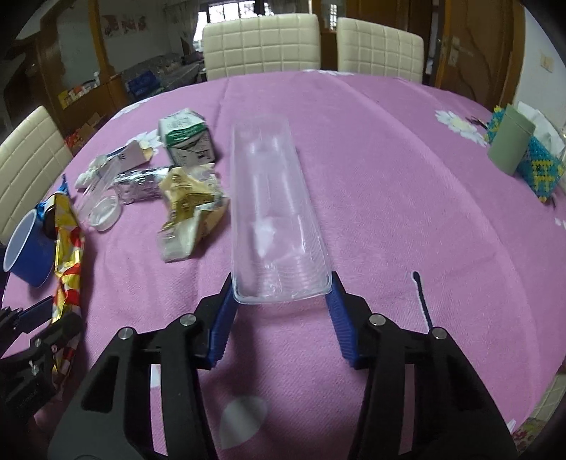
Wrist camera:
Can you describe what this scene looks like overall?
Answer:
A large table with a light purple, flower-patterned cloth fills most of the view, with cream padded chairs around it. Various small items are gathered on the left side, and black gripper fingers reach in from the bottom around a pale, box-like object.
depth from camera for the purple tablecloth at (407, 177)
(Unit: cm)
Answer:
18.8
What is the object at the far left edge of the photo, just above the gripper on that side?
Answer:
It looks like a blue cup.
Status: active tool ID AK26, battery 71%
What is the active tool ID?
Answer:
AK26
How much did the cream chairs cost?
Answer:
The photo can't show that.
Work out how far the spot at pixel (296, 187) is from the camera's viewpoint. (Unit: cm)
Answer:
17.8
